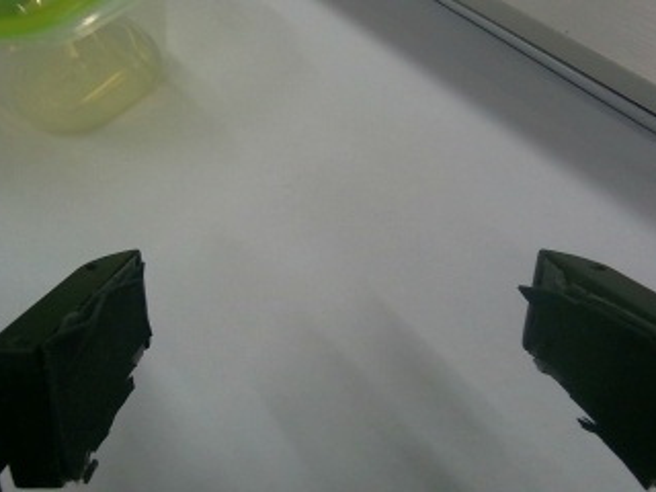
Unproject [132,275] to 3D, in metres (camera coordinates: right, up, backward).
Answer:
(-0.037, -0.006, -0.082)

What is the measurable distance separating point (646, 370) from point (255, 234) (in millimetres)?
117

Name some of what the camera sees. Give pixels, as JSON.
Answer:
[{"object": "tub", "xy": [48, 56]}]

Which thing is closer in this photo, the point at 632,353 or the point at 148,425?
the point at 632,353

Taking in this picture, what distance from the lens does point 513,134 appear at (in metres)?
0.184

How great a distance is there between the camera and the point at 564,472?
0.409ft

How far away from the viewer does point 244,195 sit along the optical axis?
165 millimetres

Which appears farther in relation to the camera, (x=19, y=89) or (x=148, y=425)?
(x=19, y=89)

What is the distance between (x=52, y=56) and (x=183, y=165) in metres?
0.098

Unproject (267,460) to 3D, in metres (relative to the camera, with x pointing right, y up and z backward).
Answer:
(-0.017, -0.060, -0.123)

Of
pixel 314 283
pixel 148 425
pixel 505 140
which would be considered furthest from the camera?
pixel 505 140

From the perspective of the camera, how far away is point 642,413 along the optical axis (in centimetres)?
7.0

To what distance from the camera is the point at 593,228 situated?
16.3cm

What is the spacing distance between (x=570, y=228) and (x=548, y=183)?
0.020 meters

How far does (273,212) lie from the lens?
163 mm

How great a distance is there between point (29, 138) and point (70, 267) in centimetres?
6.8

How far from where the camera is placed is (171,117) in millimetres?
183

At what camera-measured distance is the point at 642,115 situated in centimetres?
18.2
